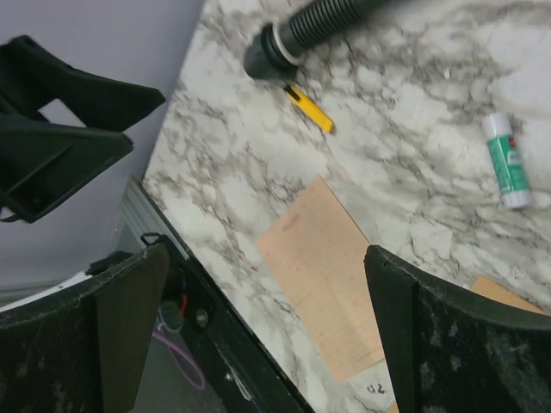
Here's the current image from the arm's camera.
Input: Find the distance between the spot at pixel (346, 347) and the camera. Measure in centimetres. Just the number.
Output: 39
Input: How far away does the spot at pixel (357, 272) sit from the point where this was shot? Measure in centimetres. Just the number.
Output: 38
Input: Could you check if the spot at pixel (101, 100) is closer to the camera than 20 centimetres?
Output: No
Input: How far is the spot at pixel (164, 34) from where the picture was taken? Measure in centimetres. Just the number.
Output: 63
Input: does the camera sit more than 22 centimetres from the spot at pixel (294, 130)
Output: Yes
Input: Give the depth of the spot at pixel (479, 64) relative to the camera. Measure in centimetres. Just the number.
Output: 31
